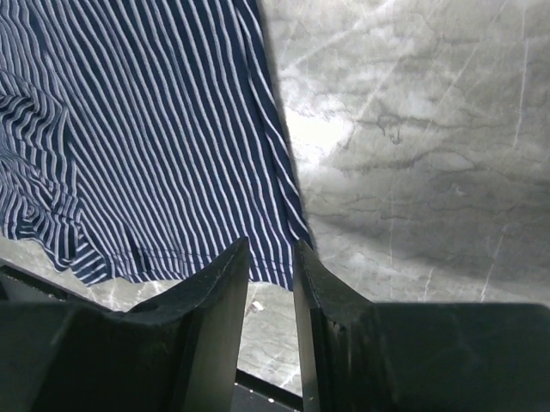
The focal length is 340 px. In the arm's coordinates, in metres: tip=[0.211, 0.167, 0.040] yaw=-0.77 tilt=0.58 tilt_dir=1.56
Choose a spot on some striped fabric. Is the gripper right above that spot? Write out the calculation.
Striped fabric: at (143, 154)
Spot straight below the gripper: (294, 218)
Gap right in the image: about -0.094 m
Gap up in the image: about 0.023 m
Image right, in the arm's axes = (cos(yaw), sin(yaw)) = (cos(-0.77), sin(-0.77)) = (0.718, -0.696)
Image up, in the arm's axes = (-sin(yaw), cos(yaw)) = (0.696, 0.718)
Move = gap right * image right + gap up * image up = -0.094 * (0.718, -0.696) + 0.023 * (0.696, 0.718) = (-0.051, 0.082) m
Target = tip + move = (0.211, 0.167) + (-0.051, 0.082) = (0.160, 0.249) m
Length of the move = sqrt((-0.051)^2 + 0.082^2) = 0.097 m
Lined up (within 0.02 m)? 0.097 >= 0.02, so no
